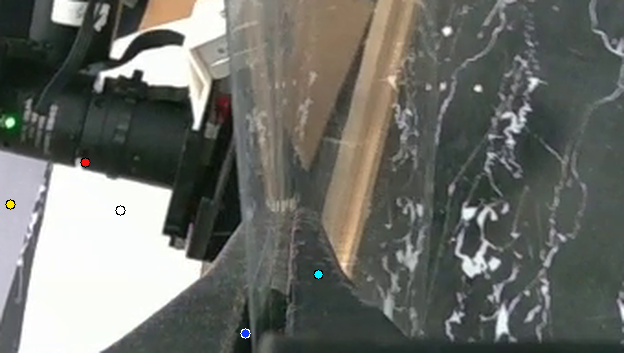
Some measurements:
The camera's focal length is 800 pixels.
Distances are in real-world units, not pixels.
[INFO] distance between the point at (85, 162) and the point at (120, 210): 30.1 cm
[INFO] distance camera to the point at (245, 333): 8.8 cm
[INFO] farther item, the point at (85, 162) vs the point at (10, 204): the point at (10, 204)
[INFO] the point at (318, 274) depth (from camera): 10.7 cm
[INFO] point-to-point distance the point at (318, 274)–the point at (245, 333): 2.1 cm
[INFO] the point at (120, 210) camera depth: 74.1 cm
